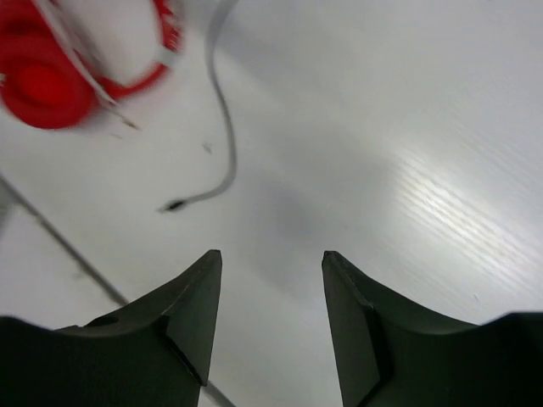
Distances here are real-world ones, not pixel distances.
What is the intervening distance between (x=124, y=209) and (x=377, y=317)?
34.2cm

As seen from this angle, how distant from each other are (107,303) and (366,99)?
344 mm

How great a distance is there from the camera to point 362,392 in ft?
0.27

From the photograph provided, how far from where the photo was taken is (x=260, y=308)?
0.32 meters

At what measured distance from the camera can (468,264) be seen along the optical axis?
267 mm

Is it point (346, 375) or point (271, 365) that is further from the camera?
point (271, 365)

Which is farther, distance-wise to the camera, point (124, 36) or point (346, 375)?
point (124, 36)

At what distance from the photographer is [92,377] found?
1.95 inches

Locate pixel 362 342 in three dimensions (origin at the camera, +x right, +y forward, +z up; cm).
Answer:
(2.1, 8.2, -3.4)

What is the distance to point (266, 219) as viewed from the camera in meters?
0.31

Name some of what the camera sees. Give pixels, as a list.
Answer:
- cable (231, 142)

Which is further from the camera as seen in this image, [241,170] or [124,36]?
[124,36]

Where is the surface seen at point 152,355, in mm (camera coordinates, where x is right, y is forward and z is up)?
(-24, 64, -29)

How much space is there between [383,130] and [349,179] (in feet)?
0.16

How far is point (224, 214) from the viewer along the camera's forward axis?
0.33 metres

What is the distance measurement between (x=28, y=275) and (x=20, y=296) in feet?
0.10

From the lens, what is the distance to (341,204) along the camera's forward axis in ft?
0.96

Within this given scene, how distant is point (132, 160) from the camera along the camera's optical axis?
1.150 ft
